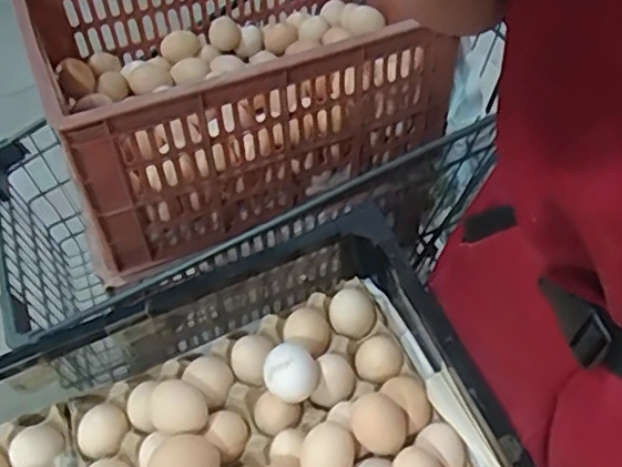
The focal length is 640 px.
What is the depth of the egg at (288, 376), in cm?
55.6
